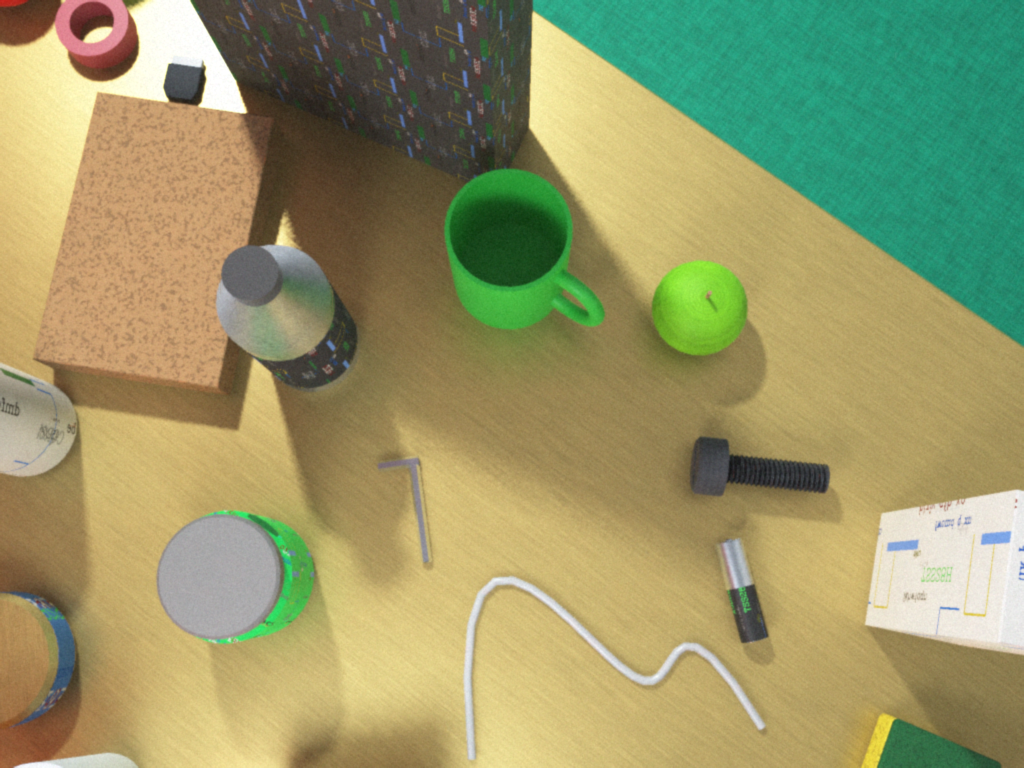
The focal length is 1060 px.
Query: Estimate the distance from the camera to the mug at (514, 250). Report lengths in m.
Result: Around 0.738 meters.
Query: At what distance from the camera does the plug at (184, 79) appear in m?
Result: Around 0.757 meters.
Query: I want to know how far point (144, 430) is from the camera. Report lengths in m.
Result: Around 0.721 meters.
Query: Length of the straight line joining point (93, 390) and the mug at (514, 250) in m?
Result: Around 0.305 meters.
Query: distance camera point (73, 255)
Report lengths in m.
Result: Around 0.710 meters.
